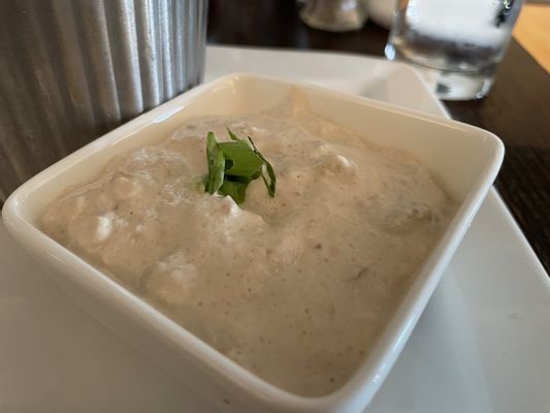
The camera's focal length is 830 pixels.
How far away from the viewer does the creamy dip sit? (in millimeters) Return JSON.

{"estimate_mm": 151}

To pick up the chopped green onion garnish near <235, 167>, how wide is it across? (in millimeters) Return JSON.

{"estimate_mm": 15}

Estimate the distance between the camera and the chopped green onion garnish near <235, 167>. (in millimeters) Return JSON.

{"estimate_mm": 164}

